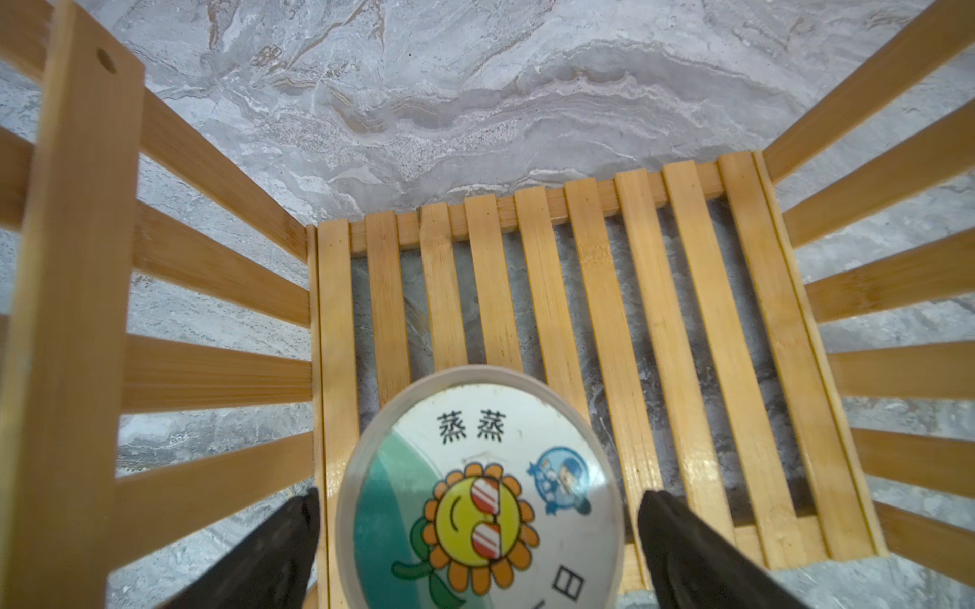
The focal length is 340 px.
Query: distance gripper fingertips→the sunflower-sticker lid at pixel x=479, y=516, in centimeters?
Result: 0.4
